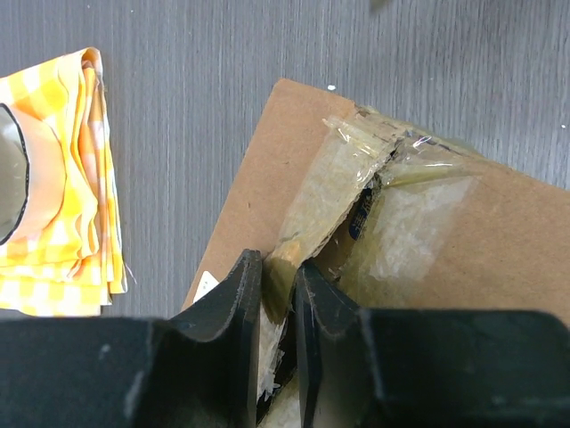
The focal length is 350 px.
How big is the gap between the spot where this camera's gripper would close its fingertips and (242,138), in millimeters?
144

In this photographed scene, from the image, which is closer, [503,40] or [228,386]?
[228,386]

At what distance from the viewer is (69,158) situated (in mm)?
314

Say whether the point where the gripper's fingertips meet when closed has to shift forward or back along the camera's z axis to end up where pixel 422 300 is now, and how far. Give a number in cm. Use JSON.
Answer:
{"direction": "back", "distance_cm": 4.1}

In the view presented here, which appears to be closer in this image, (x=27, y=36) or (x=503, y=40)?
(x=503, y=40)

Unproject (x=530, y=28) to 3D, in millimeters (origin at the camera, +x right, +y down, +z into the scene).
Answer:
(135, -104, 191)

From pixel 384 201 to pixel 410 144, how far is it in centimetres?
2.0

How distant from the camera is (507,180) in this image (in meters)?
0.09

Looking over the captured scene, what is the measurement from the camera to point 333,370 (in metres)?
0.05

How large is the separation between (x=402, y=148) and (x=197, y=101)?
0.707 feet

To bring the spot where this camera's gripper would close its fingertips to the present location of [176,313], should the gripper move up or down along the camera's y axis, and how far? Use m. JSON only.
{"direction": "down", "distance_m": 0.066}

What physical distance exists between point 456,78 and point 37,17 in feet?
1.34

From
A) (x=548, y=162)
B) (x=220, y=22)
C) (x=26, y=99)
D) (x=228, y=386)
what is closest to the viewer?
(x=228, y=386)

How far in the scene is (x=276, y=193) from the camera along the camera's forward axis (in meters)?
0.14

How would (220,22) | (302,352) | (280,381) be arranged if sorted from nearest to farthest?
1. (302,352)
2. (280,381)
3. (220,22)

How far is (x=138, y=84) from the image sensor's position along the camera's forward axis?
12.09 inches

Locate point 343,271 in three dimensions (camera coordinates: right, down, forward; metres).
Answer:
(0.021, 0.020, 0.126)

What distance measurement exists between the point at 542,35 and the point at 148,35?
0.945 feet

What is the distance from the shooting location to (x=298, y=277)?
11.4cm

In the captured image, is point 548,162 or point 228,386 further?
point 548,162

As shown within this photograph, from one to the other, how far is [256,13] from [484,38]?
155 millimetres

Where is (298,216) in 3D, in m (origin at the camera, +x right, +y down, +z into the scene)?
(0.005, 0.000, 0.134)

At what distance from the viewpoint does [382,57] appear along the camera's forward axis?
0.22m

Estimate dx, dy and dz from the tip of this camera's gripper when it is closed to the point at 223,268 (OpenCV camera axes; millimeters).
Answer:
(-25, 6, 14)

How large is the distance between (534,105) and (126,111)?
12.22 inches

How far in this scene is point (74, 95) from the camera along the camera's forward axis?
0.31 metres

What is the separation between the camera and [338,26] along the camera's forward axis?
233mm
